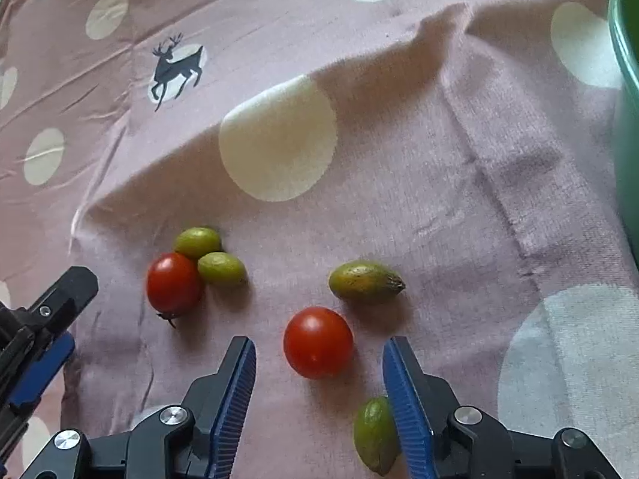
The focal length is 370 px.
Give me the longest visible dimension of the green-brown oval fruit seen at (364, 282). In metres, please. Approx. 0.031 meters.
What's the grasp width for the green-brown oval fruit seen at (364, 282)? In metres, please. Approx. 0.017 meters.
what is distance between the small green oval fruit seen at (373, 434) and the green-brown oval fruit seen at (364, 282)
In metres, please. Approx. 0.058 meters.
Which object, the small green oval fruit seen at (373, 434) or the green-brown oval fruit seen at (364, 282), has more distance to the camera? The green-brown oval fruit.
